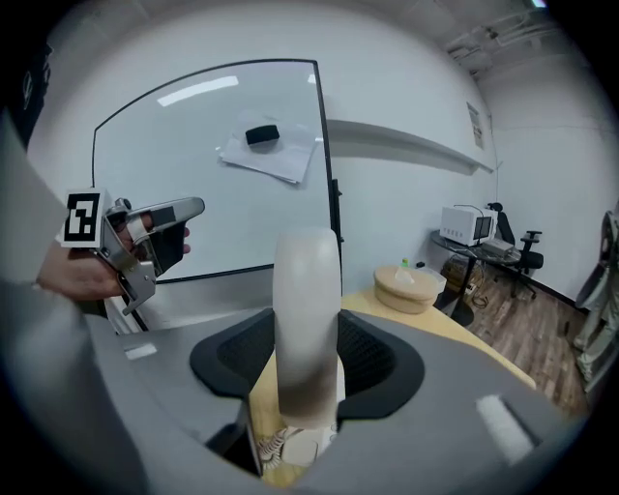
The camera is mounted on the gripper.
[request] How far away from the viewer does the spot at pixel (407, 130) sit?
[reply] The depth at the spot at pixel (407, 130) is 706 millimetres.
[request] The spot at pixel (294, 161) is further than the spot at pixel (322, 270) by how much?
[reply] The spot at pixel (294, 161) is farther from the camera than the spot at pixel (322, 270) by 397 millimetres.
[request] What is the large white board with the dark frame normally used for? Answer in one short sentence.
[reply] It is normally used for writing and drawing with erasable markers.
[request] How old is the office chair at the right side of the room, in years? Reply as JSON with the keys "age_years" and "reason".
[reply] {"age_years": null, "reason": "The chair's age can't be told from a photo."}
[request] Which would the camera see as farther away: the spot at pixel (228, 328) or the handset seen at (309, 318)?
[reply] Comparing the handset seen at (309, 318) and the spot at pixel (228, 328), the more distant object is the handset seen at (309, 318).
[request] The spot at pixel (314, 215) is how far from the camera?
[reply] Seen from the camera, the spot at pixel (314, 215) lies at a depth of 573 millimetres.
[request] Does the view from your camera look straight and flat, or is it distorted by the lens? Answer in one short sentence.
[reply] It is distorted by a wide fisheye lens, with curved lines and dark corners.
